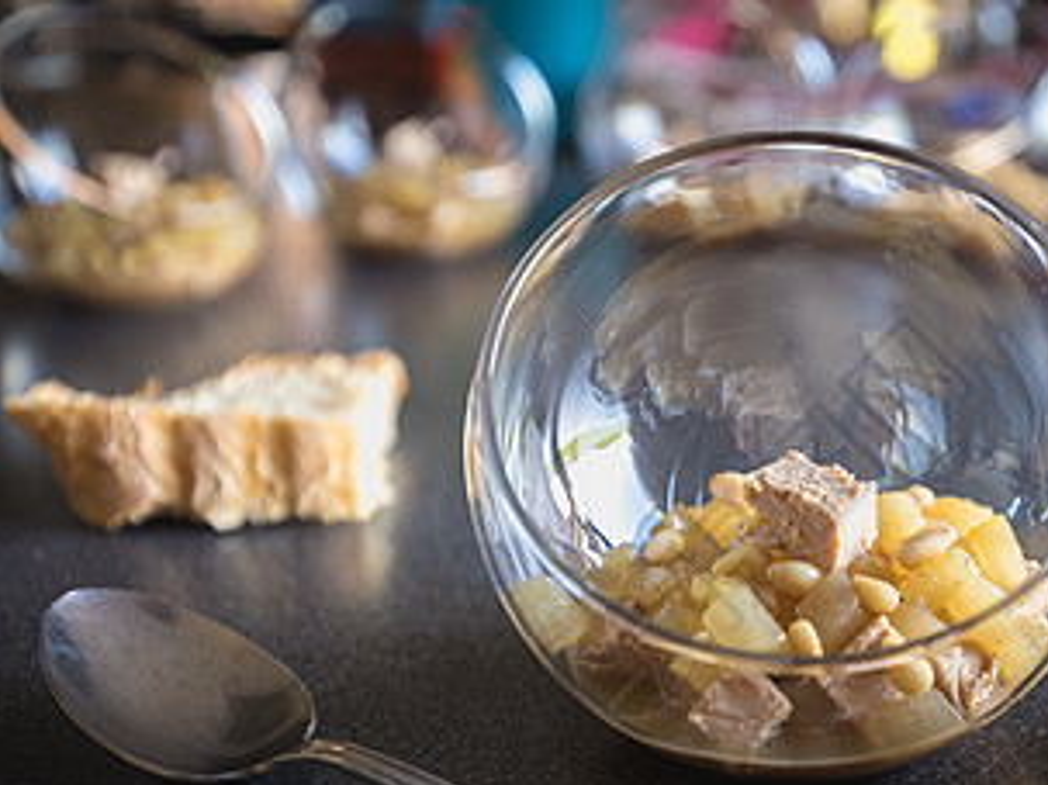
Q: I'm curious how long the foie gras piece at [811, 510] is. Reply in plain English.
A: A ruler laid along the foie gras piece at [811, 510] would read about 2.0 centimeters.
